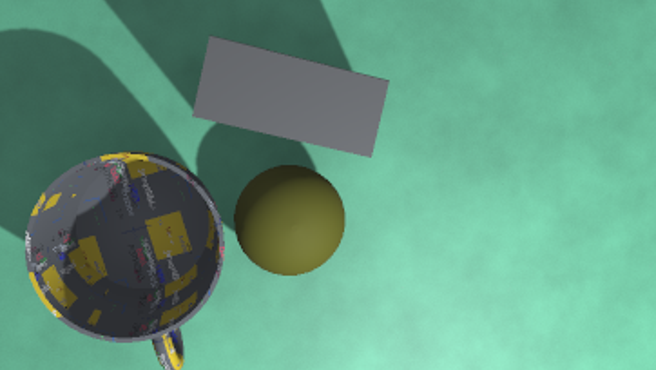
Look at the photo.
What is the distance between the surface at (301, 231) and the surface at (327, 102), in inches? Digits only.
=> 3.0
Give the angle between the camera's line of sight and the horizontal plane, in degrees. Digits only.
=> 81
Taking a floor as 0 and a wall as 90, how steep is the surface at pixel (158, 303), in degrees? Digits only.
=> 84
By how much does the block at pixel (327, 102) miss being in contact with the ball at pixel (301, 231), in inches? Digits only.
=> 0.6
